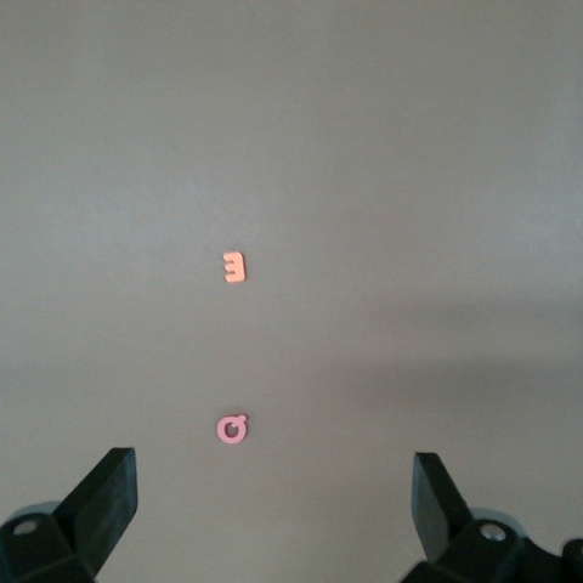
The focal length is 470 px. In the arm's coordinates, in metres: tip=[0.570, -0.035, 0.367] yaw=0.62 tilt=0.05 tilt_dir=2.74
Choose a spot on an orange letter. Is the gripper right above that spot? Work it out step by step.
Orange letter: at (235, 260)
Where the gripper would land: (304, 335)
Gap right in the picture ≈ -0.076 m
Gap up in the picture ≈ 0.086 m
Picture right, in the arm's axes = (cos(yaw), sin(yaw)) = (cos(0.62), sin(0.62)) = (0.814, 0.581)
Picture up, in the arm's axes = (-sin(yaw), cos(yaw)) = (-0.581, 0.814)
Move = gap right × picture right + gap up × picture up = -0.076 × (0.814, 0.581) + 0.086 × (-0.581, 0.814) = (-0.112, 0.026) m
Target = tip + move = (0.570, -0.035) + (-0.112, 0.026) = (0.458, -0.009) m
Length of the move = √((-0.112)² + 0.026²) = 0.115 m
Lined up (within 0.02 m)? 0.115 ≥ 0.02, so no
